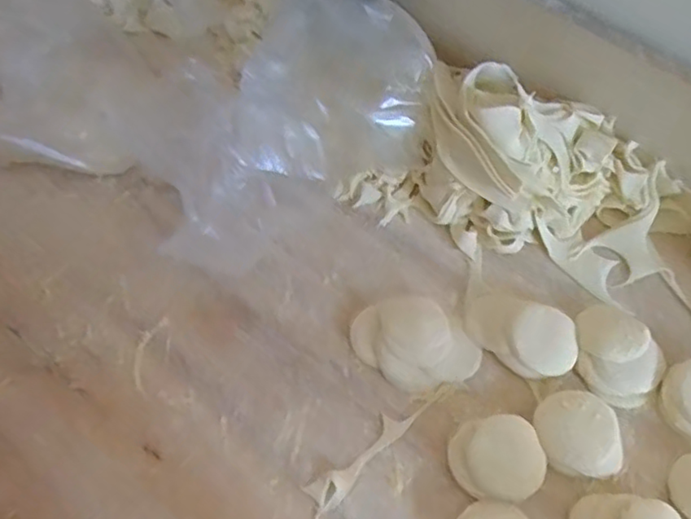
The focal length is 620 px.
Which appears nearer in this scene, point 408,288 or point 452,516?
point 452,516

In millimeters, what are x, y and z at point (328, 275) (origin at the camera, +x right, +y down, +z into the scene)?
(-15, 15, 570)

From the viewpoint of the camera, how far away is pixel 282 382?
0.524m

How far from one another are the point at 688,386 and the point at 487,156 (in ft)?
0.801

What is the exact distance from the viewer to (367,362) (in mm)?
524

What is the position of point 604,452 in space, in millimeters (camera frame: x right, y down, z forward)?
(198, 147, 464)

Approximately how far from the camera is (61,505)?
49.8 centimetres

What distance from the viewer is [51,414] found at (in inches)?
20.64

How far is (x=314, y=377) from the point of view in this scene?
0.526 metres

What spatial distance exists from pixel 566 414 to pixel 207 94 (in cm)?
39.6

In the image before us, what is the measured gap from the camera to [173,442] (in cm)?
50.6

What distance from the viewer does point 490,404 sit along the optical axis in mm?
509

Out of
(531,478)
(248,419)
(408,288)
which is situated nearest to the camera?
(531,478)

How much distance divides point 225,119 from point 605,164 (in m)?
0.338

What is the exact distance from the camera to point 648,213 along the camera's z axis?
548 millimetres

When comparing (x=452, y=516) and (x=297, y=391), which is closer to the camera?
(x=452, y=516)

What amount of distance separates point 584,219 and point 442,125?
160 millimetres

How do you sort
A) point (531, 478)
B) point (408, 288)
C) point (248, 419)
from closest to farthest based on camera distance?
point (531, 478), point (248, 419), point (408, 288)

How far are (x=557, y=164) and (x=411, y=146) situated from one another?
0.437ft

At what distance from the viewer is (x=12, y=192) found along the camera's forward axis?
60.8 centimetres

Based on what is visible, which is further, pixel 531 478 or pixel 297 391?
pixel 297 391

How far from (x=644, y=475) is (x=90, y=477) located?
1.452ft

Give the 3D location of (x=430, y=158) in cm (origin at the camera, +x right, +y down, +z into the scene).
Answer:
(8.1, -9.5, 58.1)
